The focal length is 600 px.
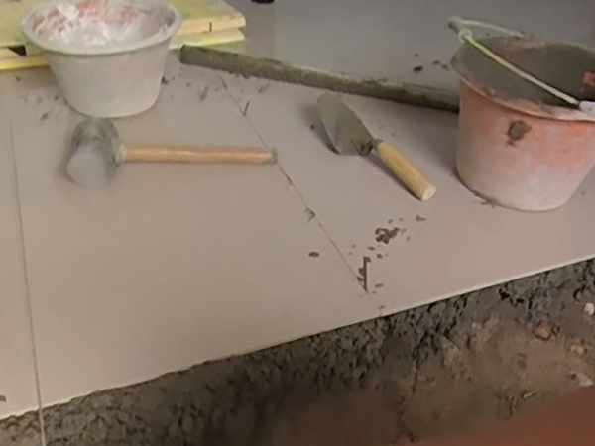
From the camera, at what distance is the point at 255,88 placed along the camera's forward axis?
1112mm

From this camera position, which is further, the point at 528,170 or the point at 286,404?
the point at 528,170

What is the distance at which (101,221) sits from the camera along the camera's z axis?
86.0 centimetres

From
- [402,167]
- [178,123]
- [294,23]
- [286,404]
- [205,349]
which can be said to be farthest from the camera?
[294,23]

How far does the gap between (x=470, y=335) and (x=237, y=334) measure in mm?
309

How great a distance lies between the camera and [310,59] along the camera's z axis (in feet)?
4.966

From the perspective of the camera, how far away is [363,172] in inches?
38.14

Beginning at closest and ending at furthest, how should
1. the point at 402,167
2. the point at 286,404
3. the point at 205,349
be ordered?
1. the point at 286,404
2. the point at 205,349
3. the point at 402,167

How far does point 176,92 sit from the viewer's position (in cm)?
108.9

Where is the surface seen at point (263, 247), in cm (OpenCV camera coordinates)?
(-4.9, 3.5, 85.3)

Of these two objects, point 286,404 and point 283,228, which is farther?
point 283,228

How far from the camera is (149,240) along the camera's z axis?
2.847ft

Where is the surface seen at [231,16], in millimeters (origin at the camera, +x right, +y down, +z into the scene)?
(-138, -434, 1251)

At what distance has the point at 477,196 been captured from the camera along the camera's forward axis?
0.910m

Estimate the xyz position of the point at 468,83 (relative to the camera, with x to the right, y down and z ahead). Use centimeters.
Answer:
(22.9, -18.6, 79.6)

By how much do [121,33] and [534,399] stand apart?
88.9 cm

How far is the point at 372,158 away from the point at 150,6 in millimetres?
469

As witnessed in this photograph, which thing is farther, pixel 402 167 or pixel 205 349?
pixel 402 167

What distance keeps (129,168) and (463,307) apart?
1.697ft

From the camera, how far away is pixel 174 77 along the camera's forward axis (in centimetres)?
112.2

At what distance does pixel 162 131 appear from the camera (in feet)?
3.546

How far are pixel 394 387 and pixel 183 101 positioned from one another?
64.4cm

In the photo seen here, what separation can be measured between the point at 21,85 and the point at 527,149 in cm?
87.9
